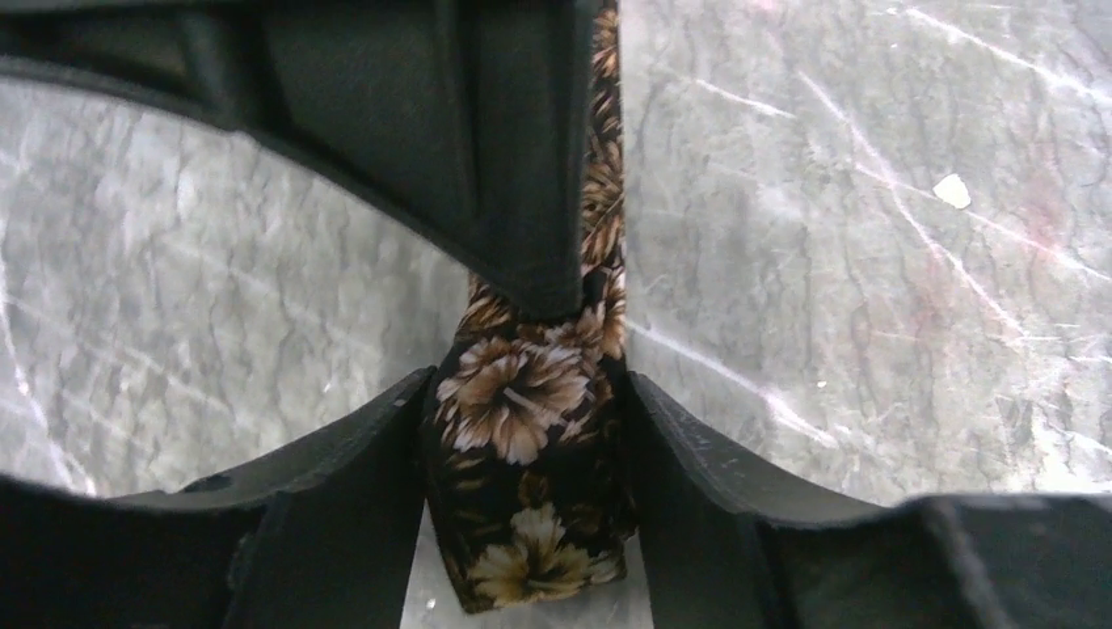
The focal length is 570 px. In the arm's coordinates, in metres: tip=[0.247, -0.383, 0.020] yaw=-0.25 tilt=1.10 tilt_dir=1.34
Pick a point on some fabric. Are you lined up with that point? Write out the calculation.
Fabric: at (530, 505)
Spot straight below the gripper: (531, 384)
Gap right in the picture ≈ 0.003 m
Gap up in the picture ≈ -0.028 m
Picture right, in the arm's axes = (cos(yaw), sin(yaw)) = (cos(-0.25), sin(-0.25)) = (0.969, -0.247)
Picture up, in the arm's axes = (-sin(yaw), cos(yaw)) = (0.247, 0.969)
Move = gap right × picture right + gap up × picture up = 0.003 × (0.969, -0.247) + (-0.028) × (0.247, 0.969) = (-0.004, -0.028) m
Goal = tip + move = (0.247, -0.383) + (-0.004, -0.028) = (0.243, -0.411) m
Distance to move = √((-0.004)² + (-0.028)²) = 0.028 m
Lined up (within 0.02 m)? 0.028 ≥ 0.02, so no
